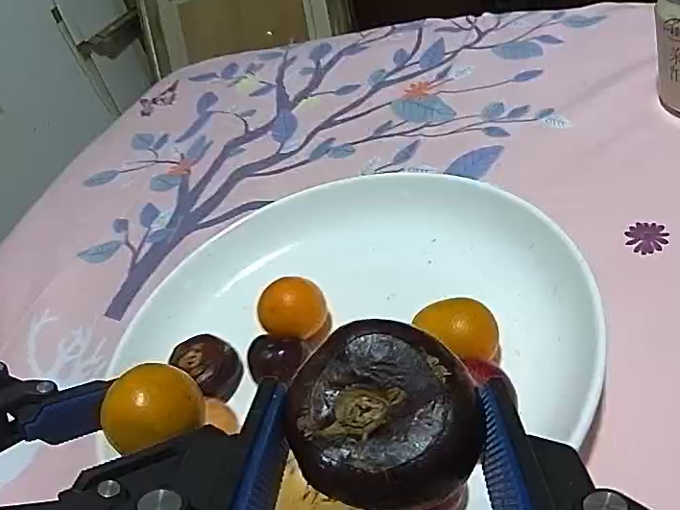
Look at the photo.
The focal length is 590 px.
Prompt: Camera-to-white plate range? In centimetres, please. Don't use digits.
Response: Thirty-five centimetres

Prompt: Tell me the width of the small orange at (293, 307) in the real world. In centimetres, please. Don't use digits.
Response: Four centimetres

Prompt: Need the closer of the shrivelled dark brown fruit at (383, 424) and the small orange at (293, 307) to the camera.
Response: The shrivelled dark brown fruit

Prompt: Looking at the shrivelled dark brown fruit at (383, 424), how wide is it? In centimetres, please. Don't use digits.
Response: Four centimetres

